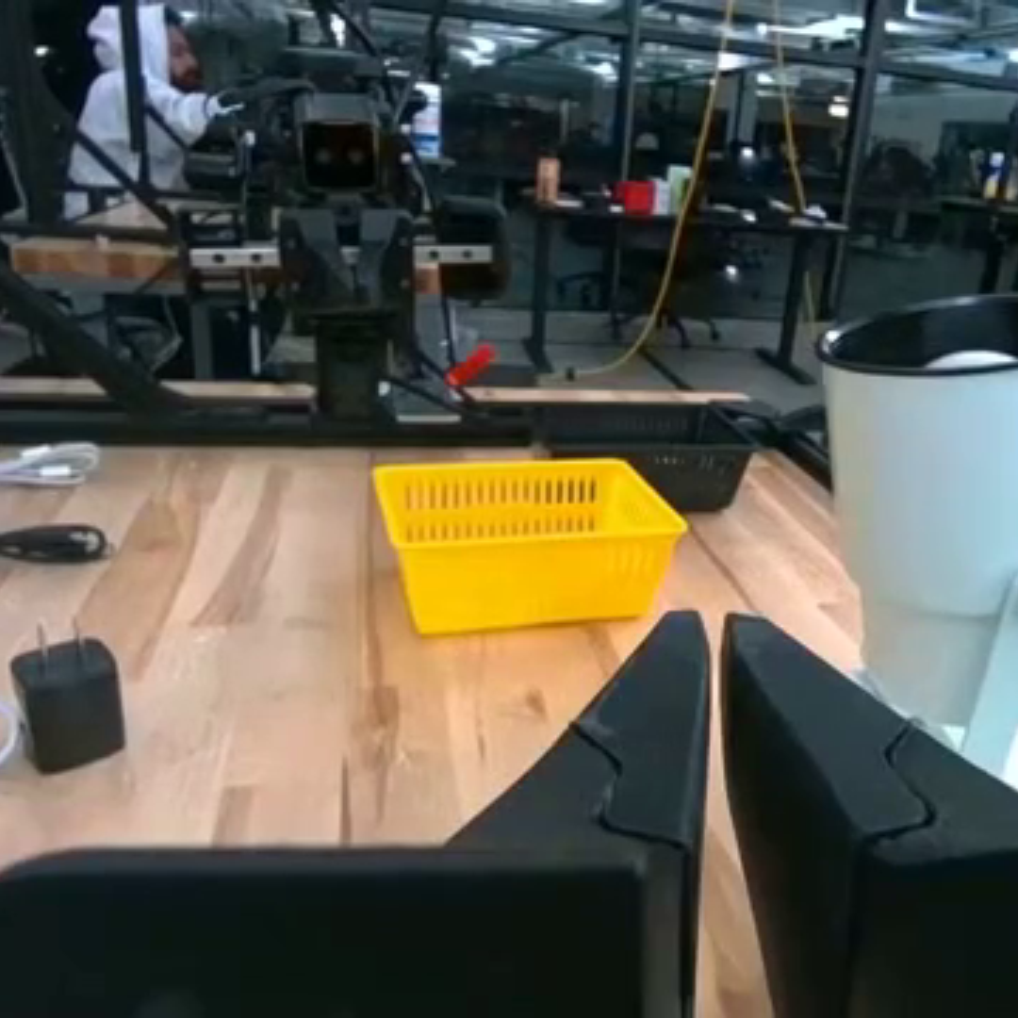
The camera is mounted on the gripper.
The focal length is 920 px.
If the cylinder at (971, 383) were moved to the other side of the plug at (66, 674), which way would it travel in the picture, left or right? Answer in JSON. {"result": "left"}
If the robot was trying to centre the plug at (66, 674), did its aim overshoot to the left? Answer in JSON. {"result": "no"}
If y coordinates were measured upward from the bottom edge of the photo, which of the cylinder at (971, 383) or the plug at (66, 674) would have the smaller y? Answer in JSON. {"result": "the plug"}
